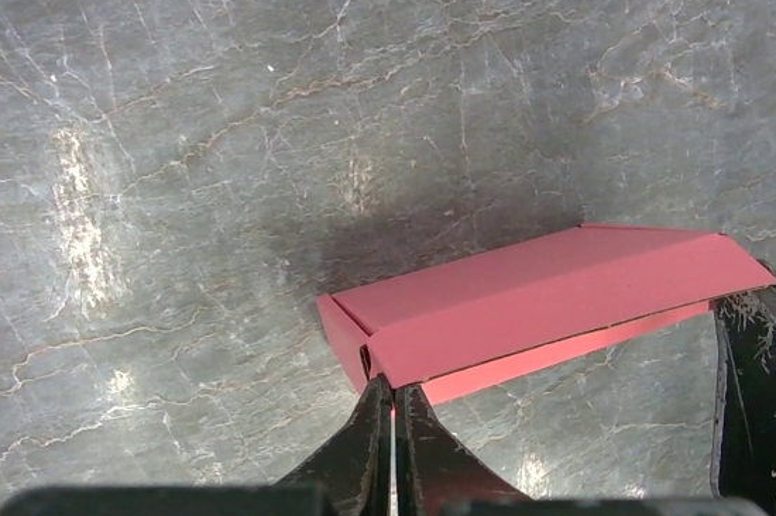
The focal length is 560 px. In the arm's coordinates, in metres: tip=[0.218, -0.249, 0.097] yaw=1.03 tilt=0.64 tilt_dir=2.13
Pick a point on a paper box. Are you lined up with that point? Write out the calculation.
Paper box: at (464, 326)
Spot straight below the gripper: (347, 333)
Error right in the image ~ 0.024 m
Error up in the image ~ 0.014 m
Image right, in the arm's axes = (cos(yaw), sin(yaw)) = (cos(1.03), sin(1.03)) = (0.515, 0.857)
Image up, in the arm's axes = (-sin(yaw), cos(yaw)) = (-0.857, 0.515)
Move = error right * image right + error up * image up = 0.024 * (0.515, 0.857) + 0.014 * (-0.857, 0.515) = (0.000, 0.028) m
Target = tip + move = (0.218, -0.249) + (0.000, 0.028) = (0.218, -0.221) m
Length of the move = sqrt(0.000**2 + 0.028**2) = 0.028 m
Lined up (within 0.02 m)? 0.028 >= 0.02, so no
